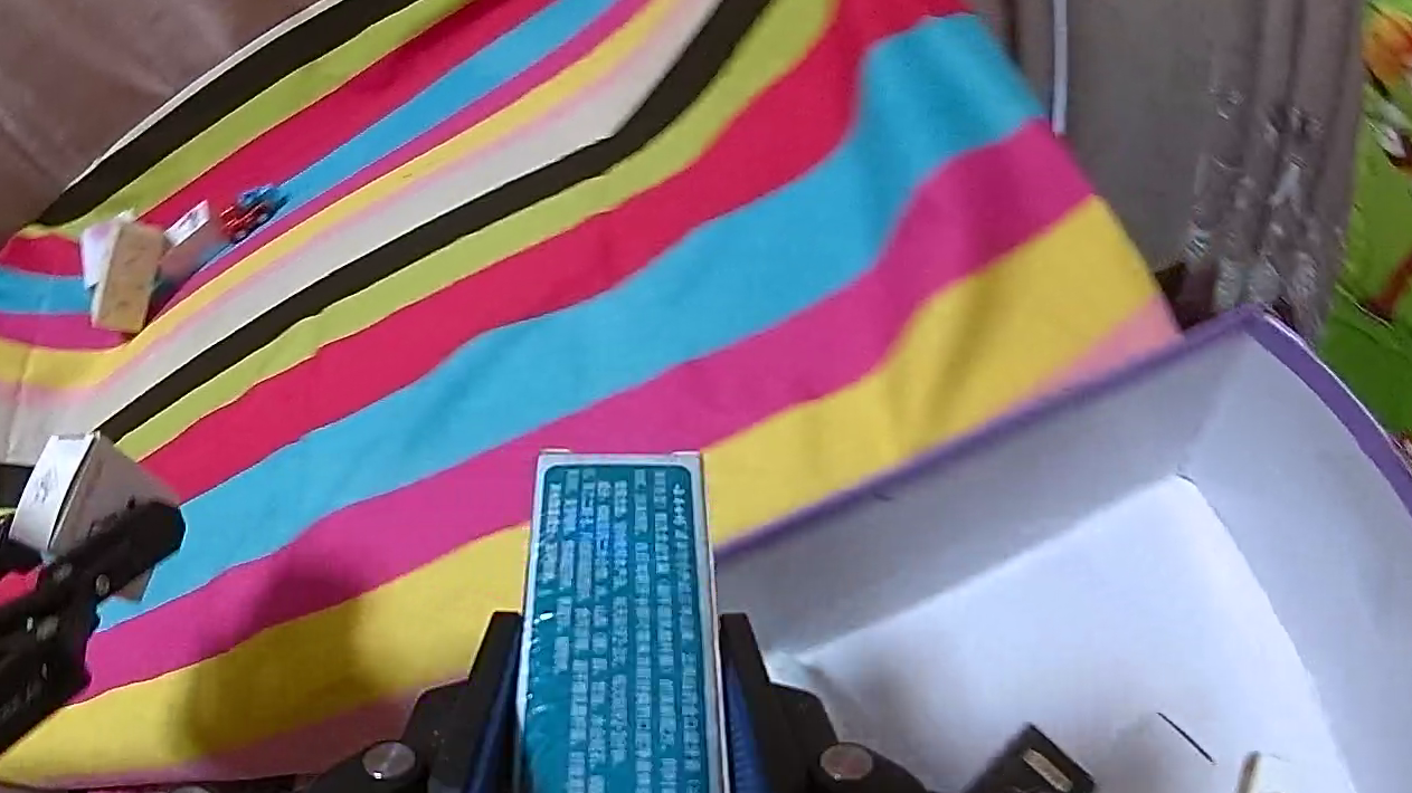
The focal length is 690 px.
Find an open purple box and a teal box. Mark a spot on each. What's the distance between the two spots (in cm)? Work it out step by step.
Open purple box: at (1171, 607), depth: about 22.3 cm
Teal box: at (619, 640), depth: about 10.3 cm
Offset across the image: about 24.6 cm
Depth offset = 22.3 - 10.3 = 12.0 cm
Total distance = sqrt(offset across the image^2 + depth offset^2) = sqrt(24.6^2 + 12.0^2) = 27.4 cm
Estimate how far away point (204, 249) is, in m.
0.546
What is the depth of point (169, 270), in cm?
53.7
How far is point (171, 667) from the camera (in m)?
0.264
